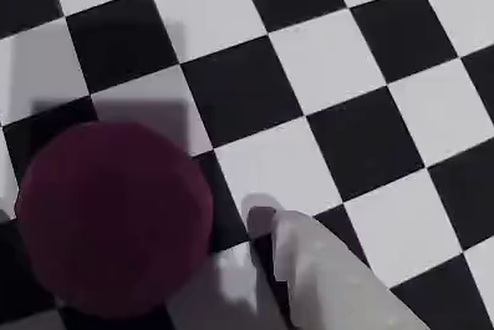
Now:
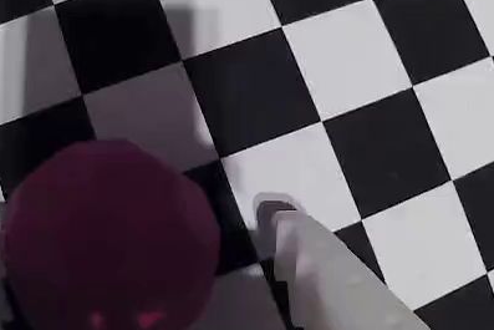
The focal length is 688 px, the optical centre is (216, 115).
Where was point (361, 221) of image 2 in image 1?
[343, 203]
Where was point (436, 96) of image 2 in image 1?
[408, 93]
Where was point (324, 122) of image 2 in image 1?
[307, 116]
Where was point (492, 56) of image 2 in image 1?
[460, 57]
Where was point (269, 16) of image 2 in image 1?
[256, 25]
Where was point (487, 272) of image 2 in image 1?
[463, 251]
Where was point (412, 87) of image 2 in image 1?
[386, 86]
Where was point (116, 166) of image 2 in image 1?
[120, 138]
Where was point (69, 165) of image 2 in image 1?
[79, 137]
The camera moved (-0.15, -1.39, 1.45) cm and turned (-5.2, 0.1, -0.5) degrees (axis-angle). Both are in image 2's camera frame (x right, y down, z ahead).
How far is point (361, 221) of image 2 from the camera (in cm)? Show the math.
Same point in image 1: (343, 203)
Lens distortion: too large to triangulate
Depth: about 12.4 cm
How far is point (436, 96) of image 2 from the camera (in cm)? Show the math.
Same point in image 1: (408, 93)
Lens distortion: too large to triangulate
Depth: about 13.1 cm
